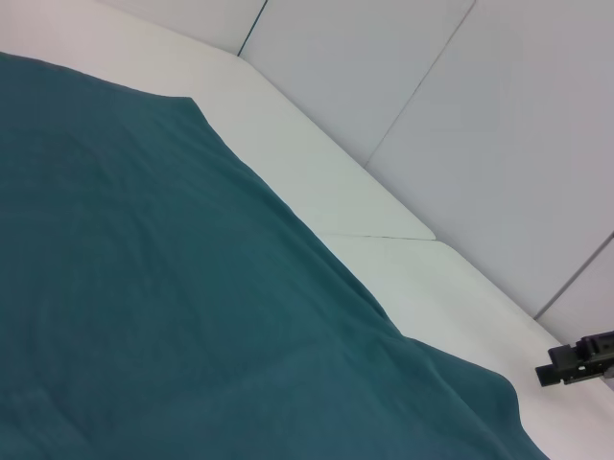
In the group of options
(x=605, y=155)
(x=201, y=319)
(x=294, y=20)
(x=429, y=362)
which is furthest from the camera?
(x=294, y=20)

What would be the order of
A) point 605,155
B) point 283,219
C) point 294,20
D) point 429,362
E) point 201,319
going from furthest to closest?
point 294,20 > point 605,155 > point 283,219 > point 429,362 > point 201,319

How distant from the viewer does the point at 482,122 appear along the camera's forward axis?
893 mm

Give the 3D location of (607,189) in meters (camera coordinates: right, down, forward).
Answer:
(0.409, -0.060, 0.786)

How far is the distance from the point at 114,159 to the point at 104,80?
176 mm

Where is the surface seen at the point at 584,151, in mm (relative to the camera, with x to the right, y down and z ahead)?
(386, -112, 803)

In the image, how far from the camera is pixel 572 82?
81.2 cm

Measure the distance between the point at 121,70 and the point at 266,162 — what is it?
0.706 ft

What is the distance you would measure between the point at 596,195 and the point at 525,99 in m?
0.171

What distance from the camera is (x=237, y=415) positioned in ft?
1.171

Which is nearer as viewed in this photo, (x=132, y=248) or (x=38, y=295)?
(x=38, y=295)

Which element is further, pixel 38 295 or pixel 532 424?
pixel 532 424

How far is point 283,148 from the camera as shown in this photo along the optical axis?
2.819 ft

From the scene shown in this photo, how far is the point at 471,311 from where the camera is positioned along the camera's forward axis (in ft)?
2.379

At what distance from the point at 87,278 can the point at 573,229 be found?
669 mm

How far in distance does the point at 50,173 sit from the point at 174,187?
0.123 metres

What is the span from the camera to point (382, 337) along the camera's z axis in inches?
20.88

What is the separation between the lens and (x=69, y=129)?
538mm

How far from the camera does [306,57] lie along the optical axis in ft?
3.602

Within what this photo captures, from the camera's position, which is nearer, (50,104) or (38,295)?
(38,295)

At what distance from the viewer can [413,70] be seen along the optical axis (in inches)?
37.94

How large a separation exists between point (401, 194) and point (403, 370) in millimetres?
518

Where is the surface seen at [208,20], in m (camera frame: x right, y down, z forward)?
(-0.169, -0.393, 1.083)
